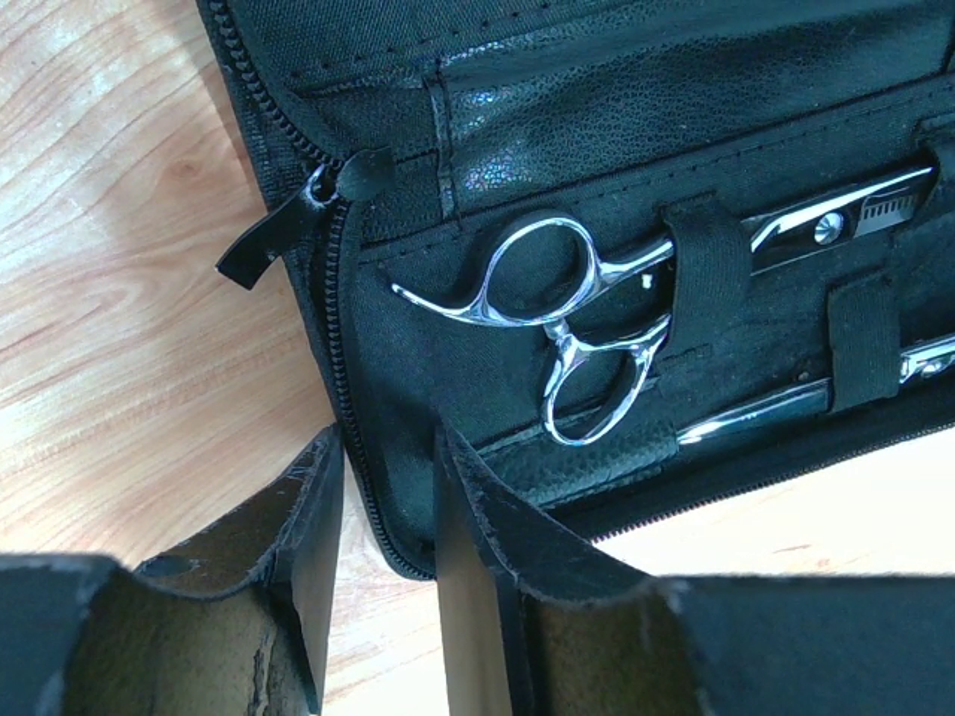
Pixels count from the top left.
Operator: Is my end effector aligned on the scissors at pixel column 811, row 227 inside 50 millimetres?
A. No
B. Yes
Robot: A. No
Operator: Relative to the TCP, is the black case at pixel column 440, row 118 off to the right?
A. Yes
B. No
Robot: A. Yes
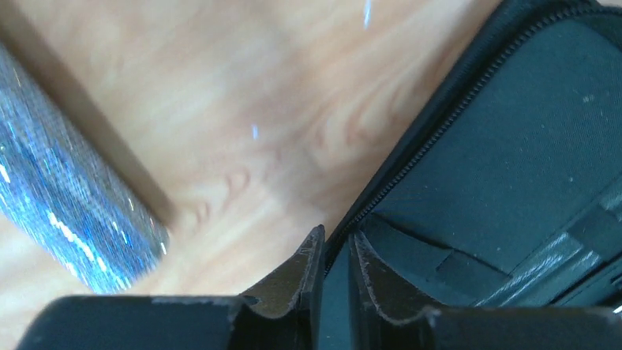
Operator: Relative to the TCP, is the black case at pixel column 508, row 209 off to the right?
A. No
B. Yes
Robot: B. Yes
